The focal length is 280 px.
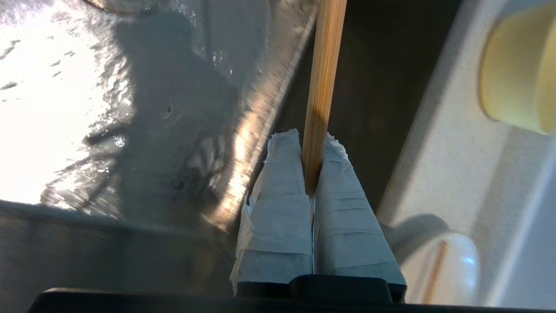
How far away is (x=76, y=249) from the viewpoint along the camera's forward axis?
1.001ft

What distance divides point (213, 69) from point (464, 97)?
0.283m

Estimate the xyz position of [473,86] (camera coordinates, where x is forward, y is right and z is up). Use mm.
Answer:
(267, 187, 68)

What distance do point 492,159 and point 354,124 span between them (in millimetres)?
163

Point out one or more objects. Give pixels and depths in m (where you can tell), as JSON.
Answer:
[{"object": "wooden stick", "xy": [323, 78]}, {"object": "cream dish", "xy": [452, 265], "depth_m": 0.284}]

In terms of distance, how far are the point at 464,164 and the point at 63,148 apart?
16.36 inches

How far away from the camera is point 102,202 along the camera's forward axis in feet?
1.029

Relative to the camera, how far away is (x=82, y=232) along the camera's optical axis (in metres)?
0.306

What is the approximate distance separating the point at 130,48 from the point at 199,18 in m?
0.089

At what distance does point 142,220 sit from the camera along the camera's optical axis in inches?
13.22

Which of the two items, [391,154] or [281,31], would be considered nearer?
[391,154]

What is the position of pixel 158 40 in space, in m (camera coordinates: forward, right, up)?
(0.323, -0.141, 0.136)

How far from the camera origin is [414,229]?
0.837 feet

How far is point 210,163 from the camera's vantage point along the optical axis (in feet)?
1.216

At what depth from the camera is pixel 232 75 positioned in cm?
37.3

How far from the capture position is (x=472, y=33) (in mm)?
253

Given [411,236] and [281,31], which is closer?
[411,236]
